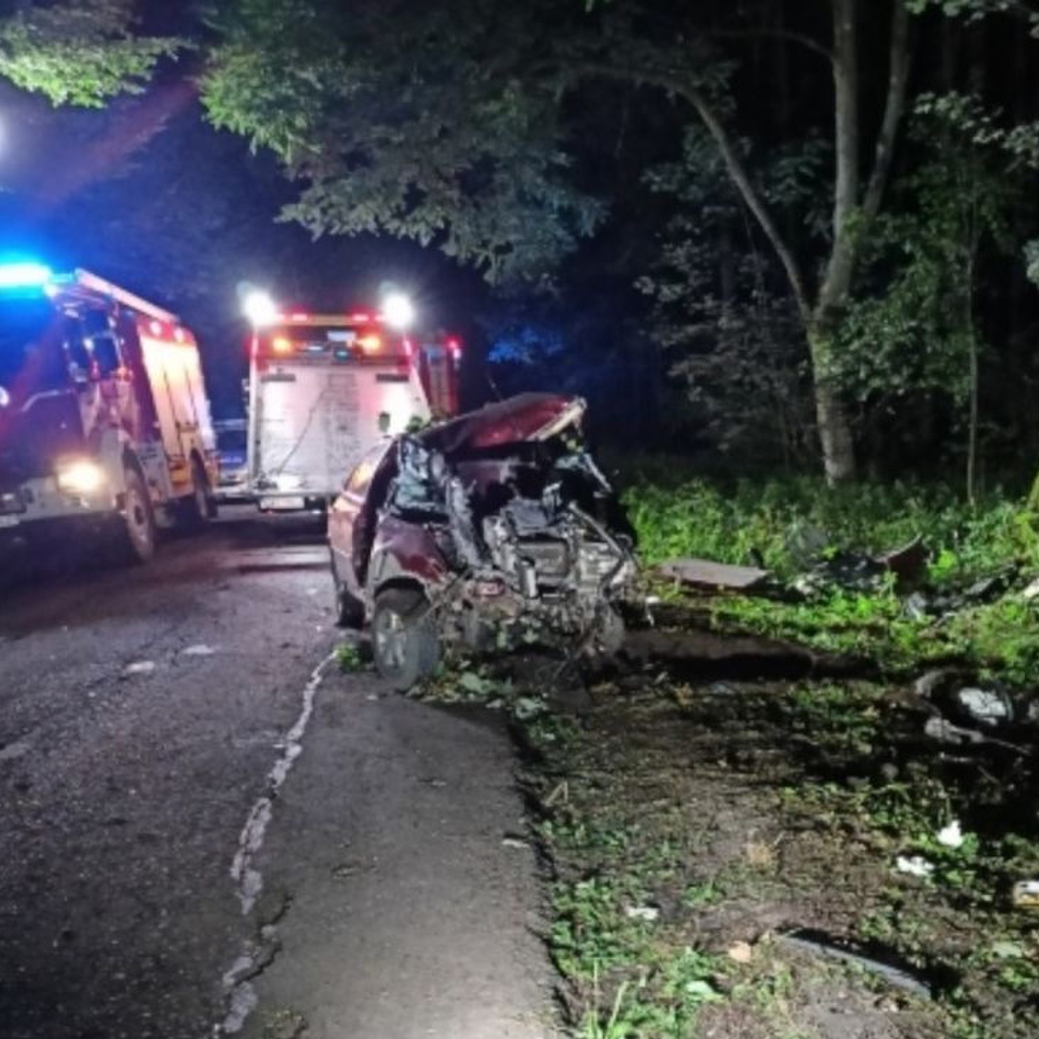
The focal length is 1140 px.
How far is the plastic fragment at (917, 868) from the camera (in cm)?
465.8
